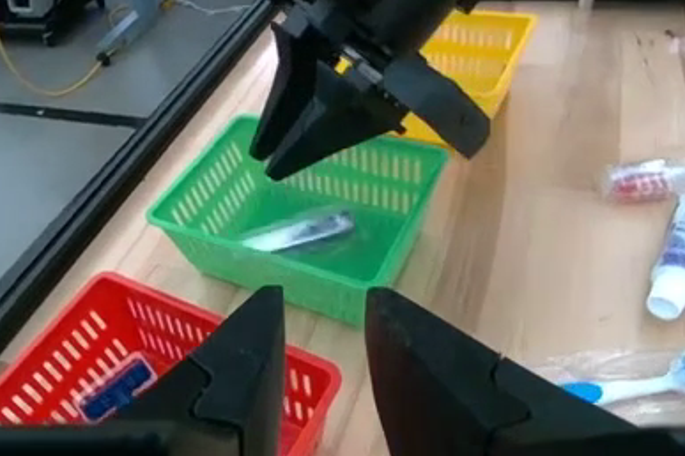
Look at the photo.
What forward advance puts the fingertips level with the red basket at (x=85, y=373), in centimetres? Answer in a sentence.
The approach-axis offset between the TCP and the red basket at (x=85, y=373) is 16.6 centimetres.

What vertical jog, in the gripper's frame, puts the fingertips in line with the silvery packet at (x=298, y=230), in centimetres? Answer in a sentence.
In the tool frame, the vertical correction needed to align with the silvery packet at (x=298, y=230) is 8.0 centimetres down.

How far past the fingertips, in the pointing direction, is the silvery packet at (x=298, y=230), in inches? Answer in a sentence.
Along where the gripper points, the separation between its tips and the silvery packet at (x=298, y=230) is 9.9 inches.

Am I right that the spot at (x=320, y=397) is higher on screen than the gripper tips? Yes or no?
No.

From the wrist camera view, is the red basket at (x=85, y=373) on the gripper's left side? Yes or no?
yes

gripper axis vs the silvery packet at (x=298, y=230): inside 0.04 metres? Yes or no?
no

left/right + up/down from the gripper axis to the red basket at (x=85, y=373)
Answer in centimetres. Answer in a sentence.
In the end effector's frame, pointing the fingers straight at the red basket at (x=85, y=373) calls for a shift of 11.4 centimetres left and 13.1 centimetres down.

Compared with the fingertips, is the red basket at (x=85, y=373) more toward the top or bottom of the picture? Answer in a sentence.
The red basket at (x=85, y=373) is nearer the bottom of the picture than the fingertips.

